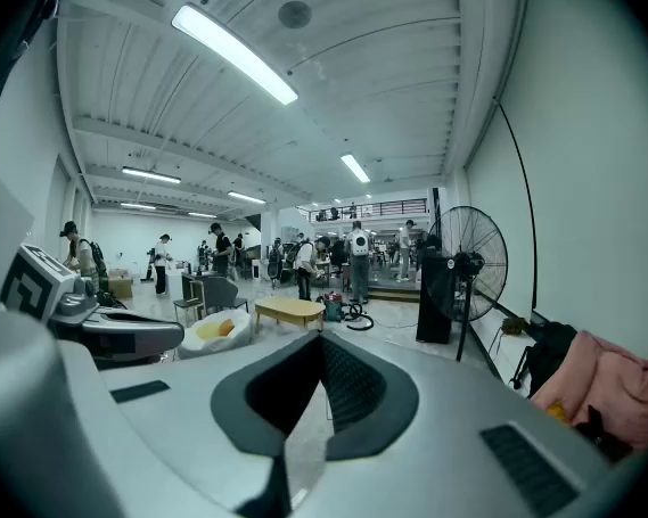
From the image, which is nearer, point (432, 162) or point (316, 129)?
point (316, 129)

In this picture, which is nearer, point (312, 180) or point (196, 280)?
point (196, 280)

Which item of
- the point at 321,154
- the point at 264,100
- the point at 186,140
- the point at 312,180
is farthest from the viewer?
the point at 312,180

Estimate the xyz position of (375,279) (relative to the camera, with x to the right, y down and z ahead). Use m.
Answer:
(1.575, 0.638, 5.180)

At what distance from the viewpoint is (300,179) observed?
162.83 inches

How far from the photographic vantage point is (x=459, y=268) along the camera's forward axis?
107.3cm

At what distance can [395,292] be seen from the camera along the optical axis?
4056 mm

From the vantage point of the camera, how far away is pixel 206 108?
1.437 metres

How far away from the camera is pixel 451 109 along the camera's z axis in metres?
1.465

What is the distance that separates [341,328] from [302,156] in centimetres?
314.8

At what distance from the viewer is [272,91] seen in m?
1.114

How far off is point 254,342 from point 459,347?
2.269m

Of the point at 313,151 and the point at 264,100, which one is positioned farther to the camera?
the point at 313,151

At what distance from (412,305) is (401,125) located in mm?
3344

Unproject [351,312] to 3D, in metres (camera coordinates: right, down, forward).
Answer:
(0.497, 0.978, 3.061)

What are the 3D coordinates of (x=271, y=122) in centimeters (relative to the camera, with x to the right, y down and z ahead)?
(-73.4, -191.0, 194.2)

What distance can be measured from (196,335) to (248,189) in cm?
426.3

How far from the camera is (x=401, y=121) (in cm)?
189.4

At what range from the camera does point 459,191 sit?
2512mm

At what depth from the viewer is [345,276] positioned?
4.871 metres

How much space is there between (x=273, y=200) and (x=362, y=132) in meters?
4.231

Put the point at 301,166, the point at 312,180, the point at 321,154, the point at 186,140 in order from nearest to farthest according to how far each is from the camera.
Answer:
the point at 186,140 < the point at 321,154 < the point at 301,166 < the point at 312,180

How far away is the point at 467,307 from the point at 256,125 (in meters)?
3.197
